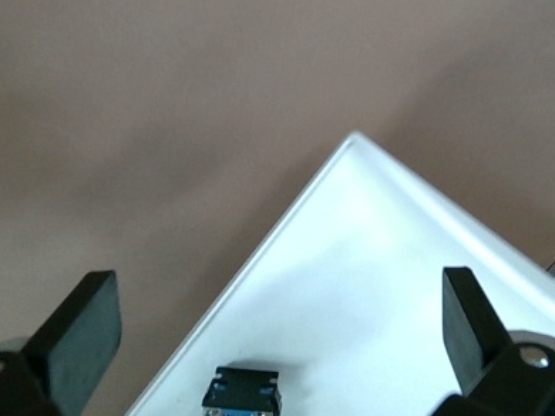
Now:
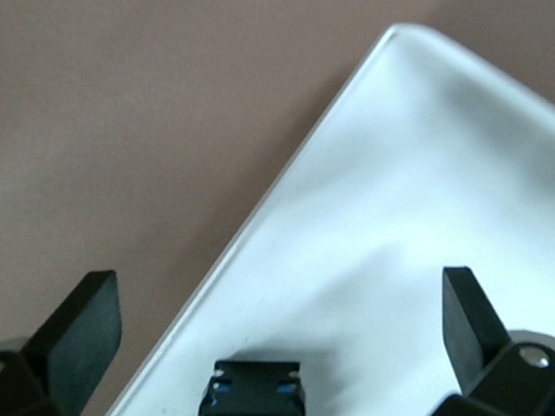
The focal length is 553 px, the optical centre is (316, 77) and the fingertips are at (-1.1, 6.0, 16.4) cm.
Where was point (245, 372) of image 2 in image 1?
[238, 377]
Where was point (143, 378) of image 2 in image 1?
[163, 376]
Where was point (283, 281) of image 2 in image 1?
[268, 312]
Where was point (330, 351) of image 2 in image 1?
[301, 365]
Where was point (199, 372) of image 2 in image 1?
[205, 374]
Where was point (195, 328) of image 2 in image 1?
[204, 341]
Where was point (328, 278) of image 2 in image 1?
[301, 312]
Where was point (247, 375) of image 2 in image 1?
[239, 379]
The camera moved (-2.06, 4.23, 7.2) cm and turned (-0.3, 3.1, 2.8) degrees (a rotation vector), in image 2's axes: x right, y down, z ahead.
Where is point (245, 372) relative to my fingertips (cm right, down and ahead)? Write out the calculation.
In image 1: (238, 377)
Lens distortion: small
With the camera's turn undone = (238, 377) rotated by (0.3, -3.1, -2.8) degrees = (222, 380)
Parallax in x = 222 − 245 = -23 px
Pixels from centre = 222 − 316 = -94 px
Depth = (focal length × move right − pixels from centre × move ahead) / parallax = (553 × (-2.06) − (-94) × 7.2) / (-23) = (-1139.18 − (-676.8)) / (-23) = -462.38 / (-23) = 20.1 cm
Right of the camera = (x − centre x) × depth / focal length = (245 − 316) × 20.1 / 553 = -2.6 cm
Down from the camera = (y − centre y) × depth / focal length = (372 − 77) × 20.1 / 553 = 10.7 cm
Offset = (right, down, depth) − fingertips = (-2.6, 10.7, 20.1) − (-1.1, 6.0, 16.4) = (-1.5, 4.7, 3.7) cm
Between the fingers? no
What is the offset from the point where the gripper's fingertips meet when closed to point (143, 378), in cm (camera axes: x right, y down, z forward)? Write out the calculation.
In image 1: (163, 376)
Lens distortion: small
With the camera's turn undone = (163, 376) rotated by (0.3, -3.1, -2.8) degrees = (146, 385)
Parallax in y = 385 − 378 = 7 px, too small to triangulate
Estimated depth ≈ 20.6 cm
Right of the camera = (x − centre x) × depth / focal length = (143 − 316) × 20.6 / 553 = -6.4 cm
Down from the camera = (y − centre y) × depth / focal length = (378 − 77) × 20.6 / 553 = 11.2 cm
Offset = (right, down, depth) − fingertips = (-6.4, 11.2, 20.6) − (-1.1, 6.0, 16.4) = (-5.3, 5.2, 4.2) cm
Between the fingers? no
